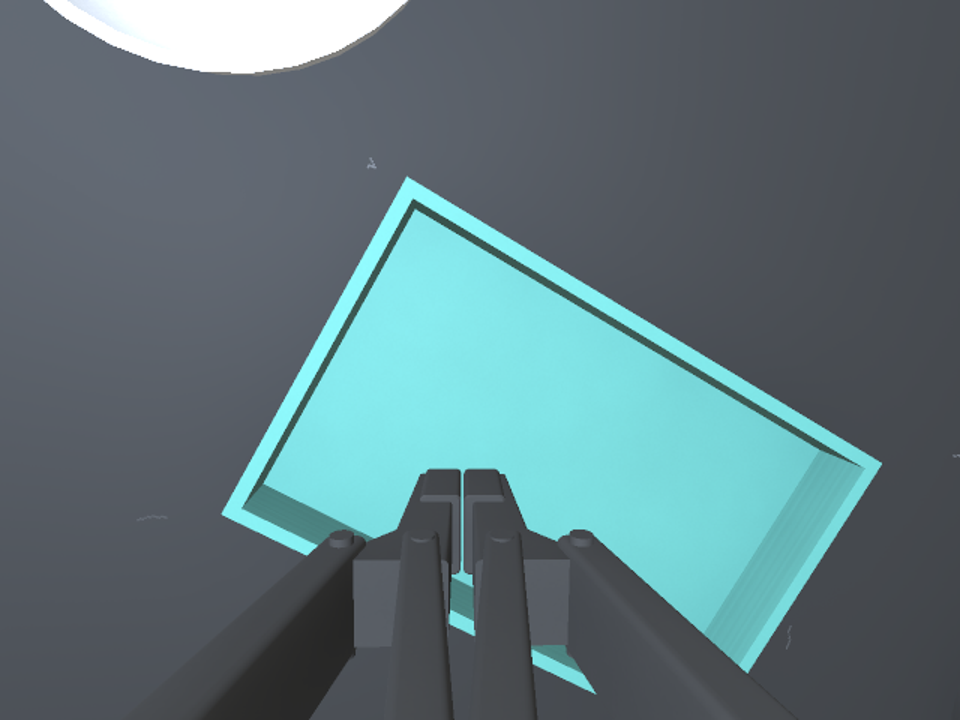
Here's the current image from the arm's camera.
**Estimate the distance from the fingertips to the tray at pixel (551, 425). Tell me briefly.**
Around 38 millimetres, I'd say.

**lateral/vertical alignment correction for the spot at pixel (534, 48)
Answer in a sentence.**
Move 21 millimetres to the right and 128 millimetres up to align with the spot at pixel (534, 48).

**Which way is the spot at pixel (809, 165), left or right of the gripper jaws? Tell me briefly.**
Right!

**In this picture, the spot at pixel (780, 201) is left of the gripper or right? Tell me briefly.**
Right.

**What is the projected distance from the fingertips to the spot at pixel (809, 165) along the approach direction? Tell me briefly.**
25 millimetres from the fingertips.

